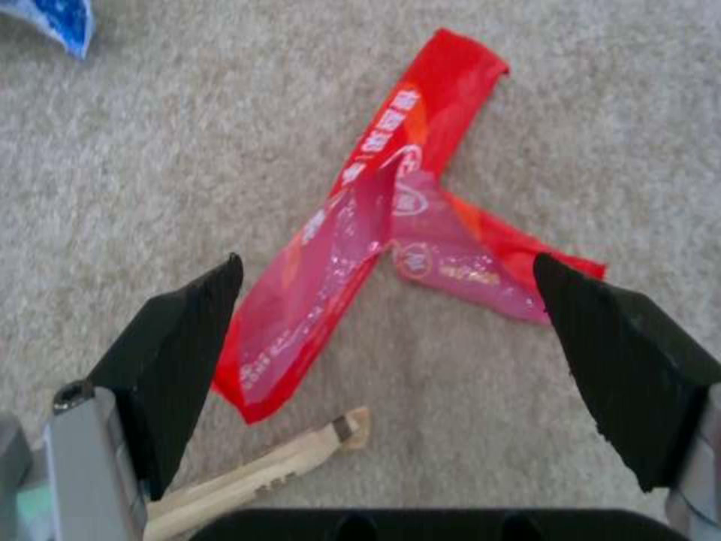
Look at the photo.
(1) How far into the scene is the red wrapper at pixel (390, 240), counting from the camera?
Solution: Estimated at 0.186 m.
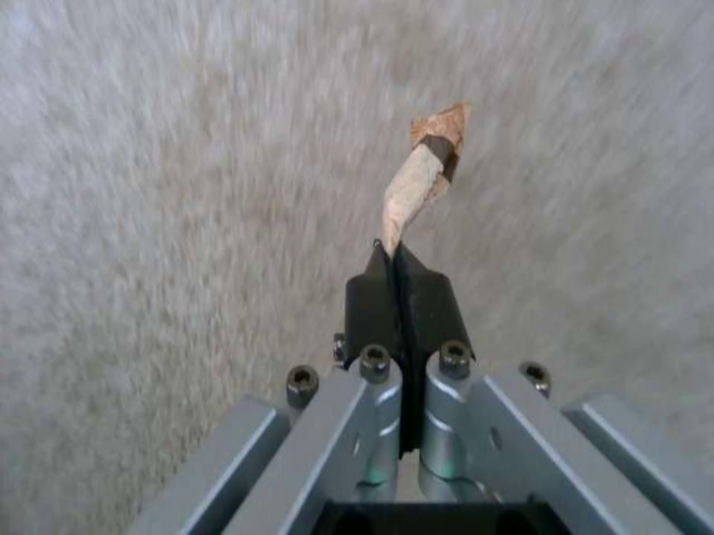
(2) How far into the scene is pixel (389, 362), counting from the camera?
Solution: Estimated at 0.093 m.
